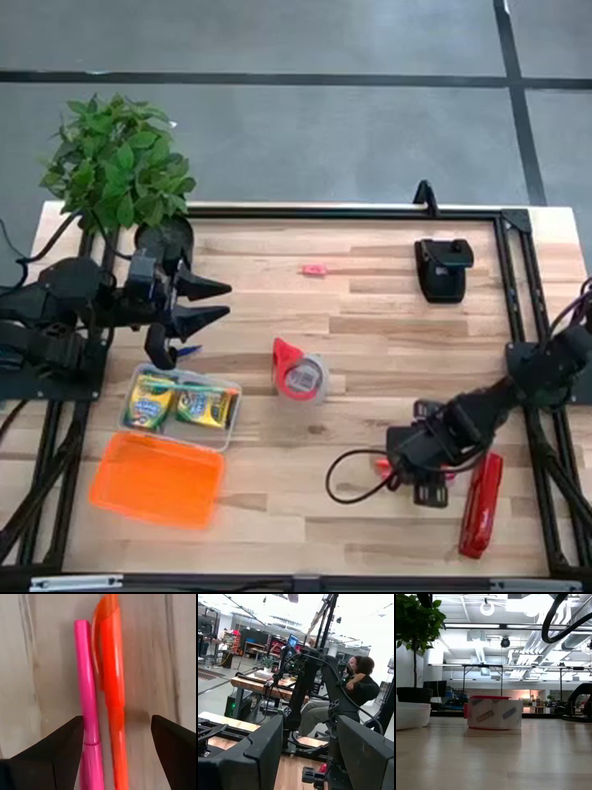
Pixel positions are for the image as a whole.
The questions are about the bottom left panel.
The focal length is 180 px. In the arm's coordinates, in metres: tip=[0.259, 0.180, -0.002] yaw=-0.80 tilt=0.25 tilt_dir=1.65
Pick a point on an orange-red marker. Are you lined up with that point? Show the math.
Orange-red marker: pixel (110, 665)
Where the gripper would land: (120, 721)
Offset right in the image ≈ -0.005 m
Offset up in the image ≈ 0.035 m
Image right, in the arm's axes = (cos(yaw), sin(yaw)) = (cos(-0.80), sin(-0.80)) = (0.697, -0.717)
Image up, in the arm's axes = (-sin(yaw), cos(yaw)) = (0.717, 0.697)
Move = offset right · image right + offset up · image up = -0.005 · (0.697, -0.717) + 0.035 · (0.717, 0.697) = (0.022, 0.028) m
New position = tip + move = (0.259, 0.180) + (0.022, 0.028) = (0.281, 0.208) m
Length of the move = √(0.022² + 0.028²) = 0.036 m
Lined up (within 0.02 m)? 0.036 ≥ 0.02, so no
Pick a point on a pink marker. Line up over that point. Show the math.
Pink marker: pixel (88, 675)
Where the gripper would land: (120, 721)
Offset right in the image ≈ -0.018 m
Offset up in the image ≈ 0.029 m
Image right, in the arm's axes = (cos(yaw), sin(yaw)) = (cos(-0.80), sin(-0.80)) = (0.697, -0.717)
Image up, in the arm's axes = (-sin(yaw), cos(yaw)) = (0.717, 0.697)
Move = offset right · image right + offset up · image up = -0.018 · (0.697, -0.717) + 0.029 · (0.717, 0.697) = (0.008, 0.033) m
New position = tip + move = (0.259, 0.180) + (0.008, 0.033) = (0.267, 0.213) m
Length of the move = √(0.008² + 0.033²) = 0.034 m
Lined up to begin with (within 0.02 m)? 0.034 ≥ 0.02, so no
